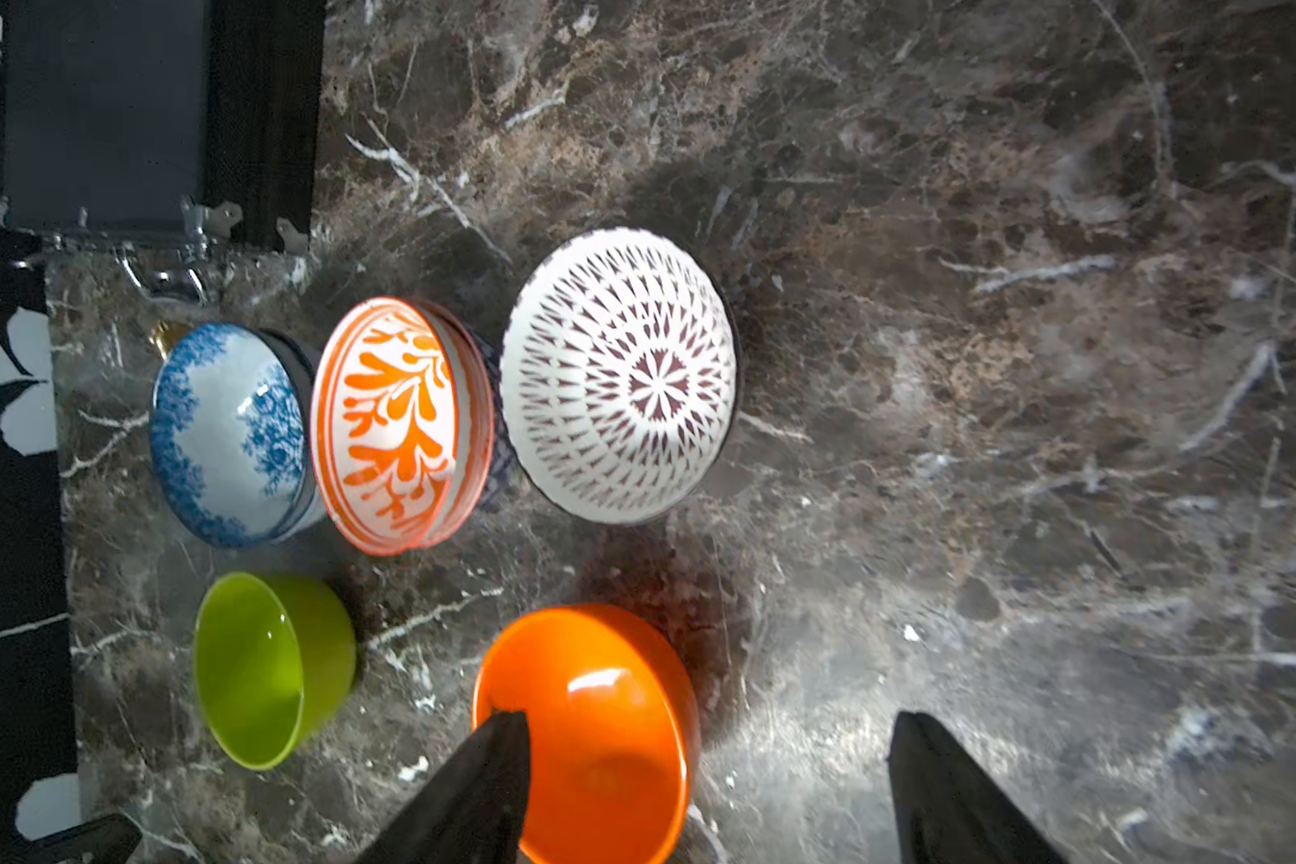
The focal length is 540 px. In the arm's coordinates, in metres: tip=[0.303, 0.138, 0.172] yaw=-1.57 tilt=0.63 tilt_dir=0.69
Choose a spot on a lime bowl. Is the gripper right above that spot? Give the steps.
Lime bowl: at (271, 668)
Going straight down, the gripper lands at: (858, 549)
Gap right in the picture ≈ -0.395 m
Gap up in the picture ≈ -0.107 m
Picture right, in the arm's axes = (cos(yaw), sin(yaw)) = (cos(-1.57), sin(-1.57)) = (0.001, -1.000)
Picture up, in the arm's axes = (-sin(yaw), cos(yaw)) = (1.000, 0.001)
Move = gap right × picture right + gap up × picture up = -0.395 × (0.001, -1.000) + (-0.107) × (1.000, 0.001) = (-0.107, 0.395) m
New position = tip + move = (0.303, 0.138) + (-0.107, 0.395) = (0.196, 0.533) m
Length of the move = √((-0.107)² + 0.395²) = 0.409 m
Lined up (within 0.02 m)? 0.409 ≥ 0.02, so no
